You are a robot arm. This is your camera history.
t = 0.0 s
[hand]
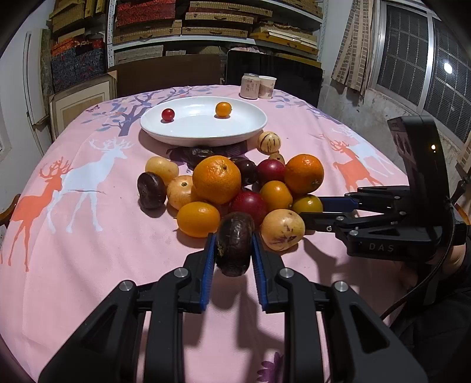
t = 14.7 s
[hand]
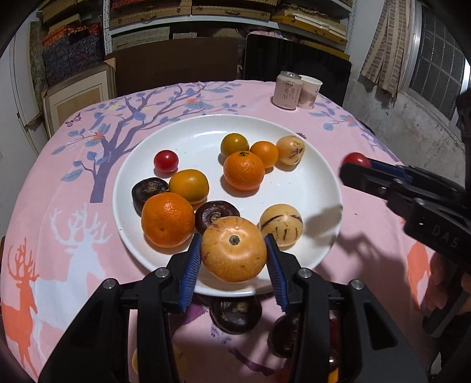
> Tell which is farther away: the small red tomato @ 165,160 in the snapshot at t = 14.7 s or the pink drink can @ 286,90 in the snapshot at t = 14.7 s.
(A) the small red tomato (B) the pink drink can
B
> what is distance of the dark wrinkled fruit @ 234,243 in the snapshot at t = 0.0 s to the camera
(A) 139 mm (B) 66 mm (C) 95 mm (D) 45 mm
C
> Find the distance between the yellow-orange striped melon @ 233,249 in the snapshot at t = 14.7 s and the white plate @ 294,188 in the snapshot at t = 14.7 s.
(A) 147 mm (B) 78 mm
A
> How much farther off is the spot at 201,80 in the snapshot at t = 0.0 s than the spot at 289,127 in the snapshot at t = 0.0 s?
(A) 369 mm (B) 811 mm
B
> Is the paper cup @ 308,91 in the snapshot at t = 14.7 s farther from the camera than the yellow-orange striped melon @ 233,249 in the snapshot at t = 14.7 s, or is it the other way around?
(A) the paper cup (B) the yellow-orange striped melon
A
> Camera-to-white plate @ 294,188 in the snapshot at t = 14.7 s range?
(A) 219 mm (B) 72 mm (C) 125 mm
A
